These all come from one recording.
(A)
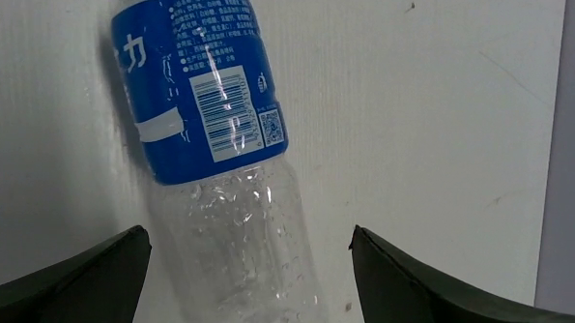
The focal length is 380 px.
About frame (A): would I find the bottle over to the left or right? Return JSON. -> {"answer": "left"}
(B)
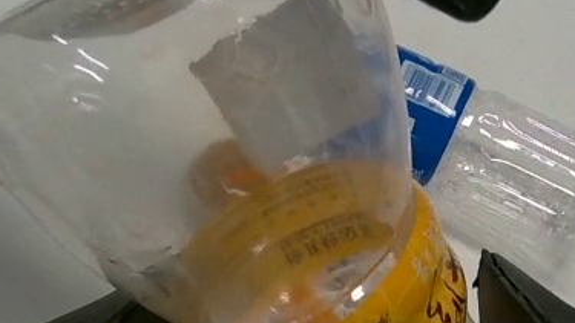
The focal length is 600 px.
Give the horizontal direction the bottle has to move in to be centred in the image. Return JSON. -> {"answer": "left"}
